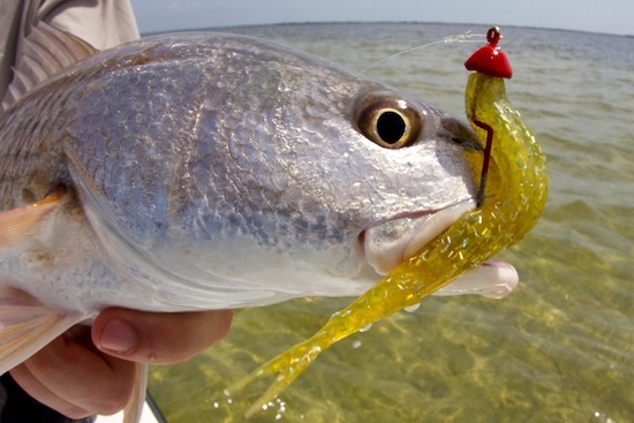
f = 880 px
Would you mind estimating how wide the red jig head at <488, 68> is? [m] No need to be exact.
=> Maybe 0.01 m.
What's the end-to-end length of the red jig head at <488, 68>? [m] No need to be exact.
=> Somewhere around 0.05 m.
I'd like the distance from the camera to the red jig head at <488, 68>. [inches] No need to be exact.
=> The camera is 9 in from the red jig head at <488, 68>.
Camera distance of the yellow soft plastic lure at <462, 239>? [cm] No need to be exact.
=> Approximately 21 cm.
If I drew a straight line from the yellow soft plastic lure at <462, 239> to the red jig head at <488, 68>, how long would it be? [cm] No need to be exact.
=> It's about 4 cm.
